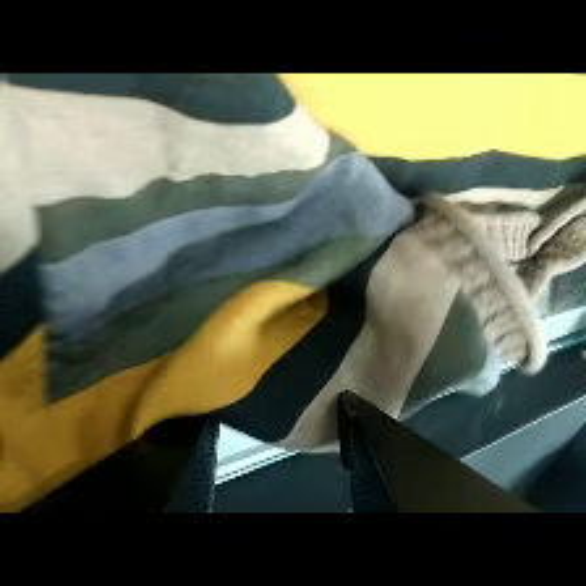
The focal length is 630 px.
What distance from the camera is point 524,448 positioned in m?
0.37

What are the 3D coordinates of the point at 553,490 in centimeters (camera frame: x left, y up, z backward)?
(-20.6, -13.8, -46.2)

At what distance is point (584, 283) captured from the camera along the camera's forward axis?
1.188ft

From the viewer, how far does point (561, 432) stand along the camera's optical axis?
1.310ft

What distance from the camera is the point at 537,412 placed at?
1.146ft

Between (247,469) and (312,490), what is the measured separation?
2.8cm

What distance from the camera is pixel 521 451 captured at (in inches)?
14.48

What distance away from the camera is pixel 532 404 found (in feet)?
1.16

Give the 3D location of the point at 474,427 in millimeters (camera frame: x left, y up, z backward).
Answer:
(-104, -64, -325)

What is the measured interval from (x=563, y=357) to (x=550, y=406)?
0.06 meters

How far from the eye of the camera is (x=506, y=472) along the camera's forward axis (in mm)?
379

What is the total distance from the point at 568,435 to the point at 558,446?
1.1 centimetres

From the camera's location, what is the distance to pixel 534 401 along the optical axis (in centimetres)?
35.6

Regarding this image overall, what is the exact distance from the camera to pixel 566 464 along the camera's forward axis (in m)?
0.45

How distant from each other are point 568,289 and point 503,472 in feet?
0.38

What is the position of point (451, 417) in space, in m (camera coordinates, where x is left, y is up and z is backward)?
(-0.092, -0.059, -0.326)

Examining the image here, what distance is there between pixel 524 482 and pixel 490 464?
0.11m
